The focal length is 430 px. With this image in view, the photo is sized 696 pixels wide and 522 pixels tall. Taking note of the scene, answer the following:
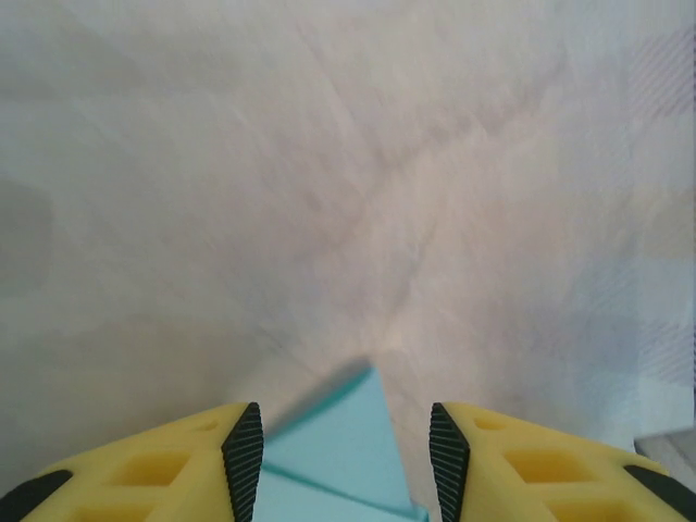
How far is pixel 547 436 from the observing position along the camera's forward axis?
0.233ft

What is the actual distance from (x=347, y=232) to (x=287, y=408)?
0.050m

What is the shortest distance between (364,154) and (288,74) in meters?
0.031

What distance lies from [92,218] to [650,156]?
38.4cm

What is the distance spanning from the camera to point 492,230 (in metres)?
0.173

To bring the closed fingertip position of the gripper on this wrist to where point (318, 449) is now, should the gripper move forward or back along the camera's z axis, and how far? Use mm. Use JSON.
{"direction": "forward", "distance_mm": 25}

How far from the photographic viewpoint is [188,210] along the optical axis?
0.091 m

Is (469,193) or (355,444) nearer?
(355,444)

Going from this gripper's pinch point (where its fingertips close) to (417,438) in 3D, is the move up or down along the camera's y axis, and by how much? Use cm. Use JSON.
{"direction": "down", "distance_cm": 2.6}

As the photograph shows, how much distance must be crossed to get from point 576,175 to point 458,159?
114 mm

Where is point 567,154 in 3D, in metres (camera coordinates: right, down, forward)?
(0.117, -0.056, 0.220)

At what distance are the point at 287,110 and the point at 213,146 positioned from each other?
23 mm

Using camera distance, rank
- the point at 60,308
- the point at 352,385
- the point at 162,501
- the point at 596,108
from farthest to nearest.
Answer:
the point at 596,108
the point at 352,385
the point at 60,308
the point at 162,501

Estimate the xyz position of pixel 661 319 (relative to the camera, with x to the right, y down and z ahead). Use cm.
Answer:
(28.2, 5.0, 37.2)

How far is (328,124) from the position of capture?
0.115 m

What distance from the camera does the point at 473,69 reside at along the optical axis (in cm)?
15.9

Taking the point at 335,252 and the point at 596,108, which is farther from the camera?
the point at 596,108

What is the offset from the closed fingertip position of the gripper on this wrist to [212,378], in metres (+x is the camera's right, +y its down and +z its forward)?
(-0.030, -0.009, 0.003)

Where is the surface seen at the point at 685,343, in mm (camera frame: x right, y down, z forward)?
(363, 85, 446)

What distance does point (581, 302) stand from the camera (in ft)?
0.795

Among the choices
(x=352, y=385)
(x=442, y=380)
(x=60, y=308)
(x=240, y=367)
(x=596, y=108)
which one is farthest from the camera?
(x=596, y=108)

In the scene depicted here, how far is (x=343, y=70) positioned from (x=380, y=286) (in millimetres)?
63

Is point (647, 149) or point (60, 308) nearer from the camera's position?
point (60, 308)

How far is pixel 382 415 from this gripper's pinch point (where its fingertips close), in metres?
0.045

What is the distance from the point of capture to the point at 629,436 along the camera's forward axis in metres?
0.320

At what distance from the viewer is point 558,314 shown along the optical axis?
0.728ft

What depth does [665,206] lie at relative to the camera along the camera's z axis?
361 mm
